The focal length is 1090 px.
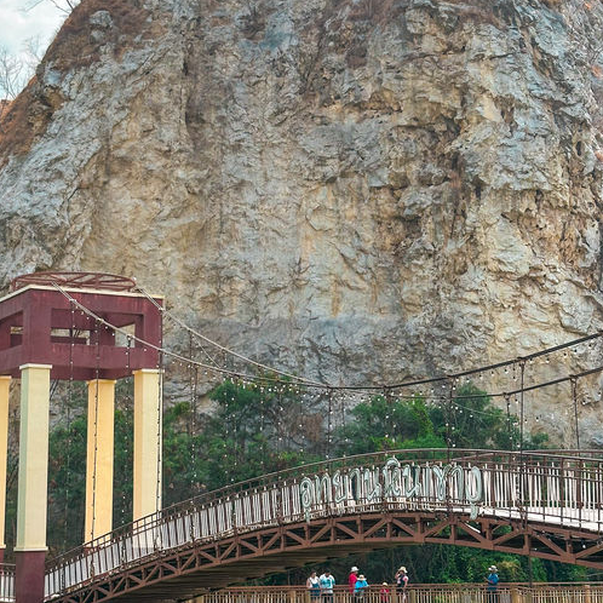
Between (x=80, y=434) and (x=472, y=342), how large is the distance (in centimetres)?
1272

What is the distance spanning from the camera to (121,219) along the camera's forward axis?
1444 inches

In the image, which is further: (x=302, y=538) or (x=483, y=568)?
(x=483, y=568)

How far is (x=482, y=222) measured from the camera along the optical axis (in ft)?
115

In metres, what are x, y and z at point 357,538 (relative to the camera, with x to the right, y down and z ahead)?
(0.87, 3.64, 16.65)

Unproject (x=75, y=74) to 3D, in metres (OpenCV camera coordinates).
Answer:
(-7.75, -7.79, 37.38)

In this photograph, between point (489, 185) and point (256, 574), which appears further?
point (489, 185)

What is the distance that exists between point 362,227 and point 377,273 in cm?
169

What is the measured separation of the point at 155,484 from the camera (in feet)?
70.6

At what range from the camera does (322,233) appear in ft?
122

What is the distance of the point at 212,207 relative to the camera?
37.8 meters

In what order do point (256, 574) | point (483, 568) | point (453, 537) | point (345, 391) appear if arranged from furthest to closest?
point (345, 391) → point (483, 568) → point (256, 574) → point (453, 537)

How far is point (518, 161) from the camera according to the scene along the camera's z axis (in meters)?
35.3

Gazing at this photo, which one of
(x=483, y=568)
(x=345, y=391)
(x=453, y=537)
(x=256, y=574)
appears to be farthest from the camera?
(x=345, y=391)

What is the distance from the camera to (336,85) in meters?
38.3

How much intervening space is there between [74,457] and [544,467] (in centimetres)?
1819

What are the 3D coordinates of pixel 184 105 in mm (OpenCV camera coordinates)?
(-4083, -6827, 38123)

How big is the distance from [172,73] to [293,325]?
986cm

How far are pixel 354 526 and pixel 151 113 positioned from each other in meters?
23.1

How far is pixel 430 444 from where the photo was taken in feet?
95.5

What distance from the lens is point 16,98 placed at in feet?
133

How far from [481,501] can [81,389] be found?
19287mm

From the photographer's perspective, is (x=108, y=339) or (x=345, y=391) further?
(x=345, y=391)
